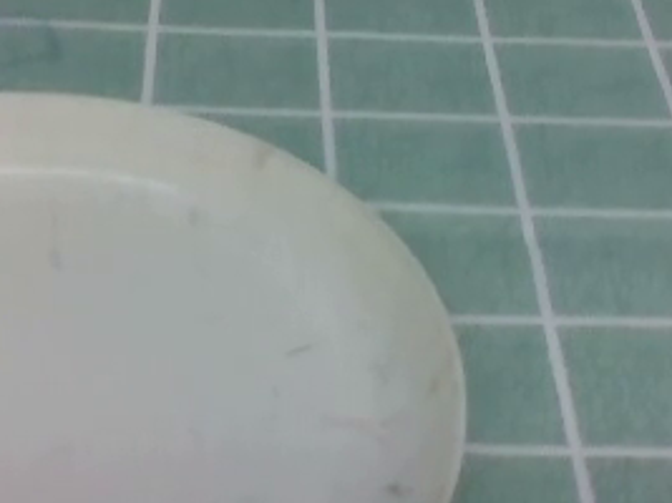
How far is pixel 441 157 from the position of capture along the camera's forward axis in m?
0.39

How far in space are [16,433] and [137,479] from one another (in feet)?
0.09

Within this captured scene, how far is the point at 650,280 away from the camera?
0.37m

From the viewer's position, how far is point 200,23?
0.43 meters

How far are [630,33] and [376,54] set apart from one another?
7.7 cm

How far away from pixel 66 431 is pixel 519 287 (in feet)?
0.37

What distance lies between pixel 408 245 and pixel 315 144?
0.04 metres

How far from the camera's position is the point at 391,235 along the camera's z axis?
34.5 cm

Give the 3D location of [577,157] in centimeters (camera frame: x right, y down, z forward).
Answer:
(6.3, -2.5, 39.9)

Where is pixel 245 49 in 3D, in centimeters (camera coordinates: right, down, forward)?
(-2.5, -5.6, 42.0)

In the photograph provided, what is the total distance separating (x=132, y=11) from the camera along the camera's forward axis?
429 mm

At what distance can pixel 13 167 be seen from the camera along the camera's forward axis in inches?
14.39

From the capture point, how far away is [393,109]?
0.41 meters

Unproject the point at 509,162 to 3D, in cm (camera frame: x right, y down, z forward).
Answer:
(4.5, -2.3, 39.4)

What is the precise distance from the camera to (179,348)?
0.33 m

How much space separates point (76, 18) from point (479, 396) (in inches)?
6.64

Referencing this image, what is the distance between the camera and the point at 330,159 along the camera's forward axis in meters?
0.39

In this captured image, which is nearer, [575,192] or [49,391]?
[49,391]

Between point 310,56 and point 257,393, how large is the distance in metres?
0.13

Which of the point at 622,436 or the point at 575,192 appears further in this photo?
the point at 575,192
